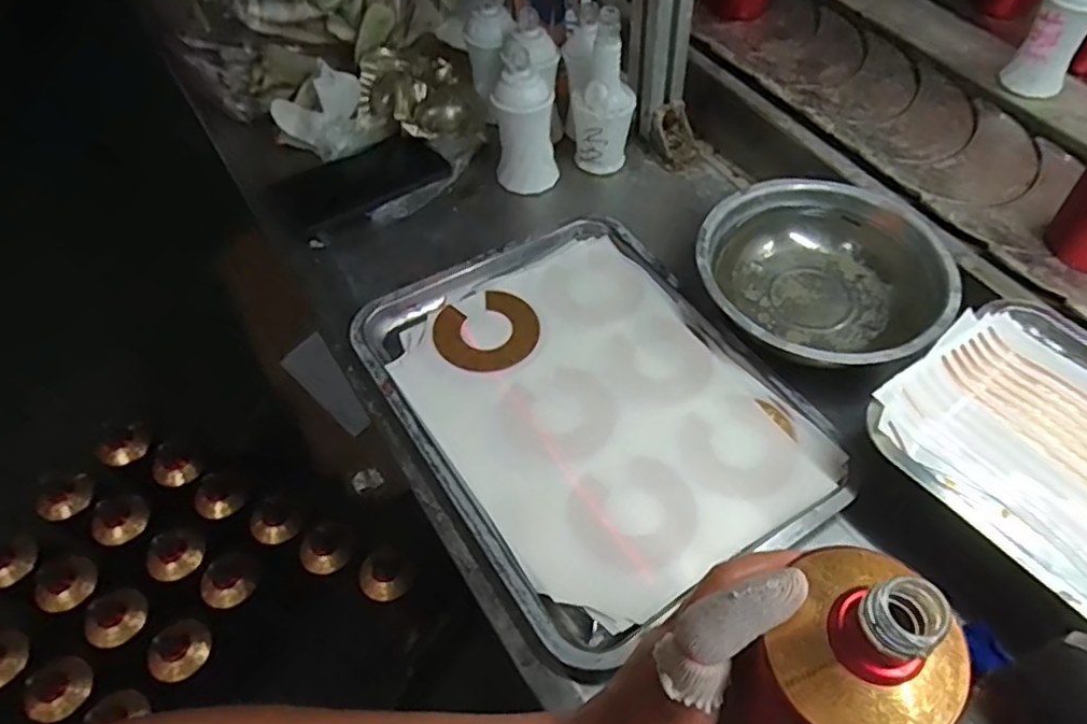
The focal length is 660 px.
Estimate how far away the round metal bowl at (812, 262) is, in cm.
54.2
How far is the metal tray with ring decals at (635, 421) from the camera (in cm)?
49.7
